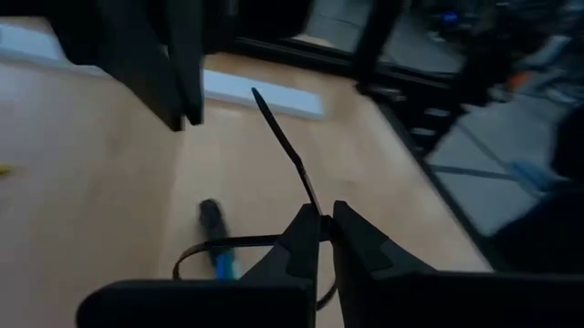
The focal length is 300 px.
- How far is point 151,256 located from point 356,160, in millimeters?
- My estimate is 208mm.
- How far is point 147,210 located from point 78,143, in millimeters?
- My estimate is 85mm.
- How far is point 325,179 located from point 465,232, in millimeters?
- My estimate is 135mm.
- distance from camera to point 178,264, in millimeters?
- Close to 169mm.
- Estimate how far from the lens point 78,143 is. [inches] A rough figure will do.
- Approximately 9in.
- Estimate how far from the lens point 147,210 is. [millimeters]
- 191mm.
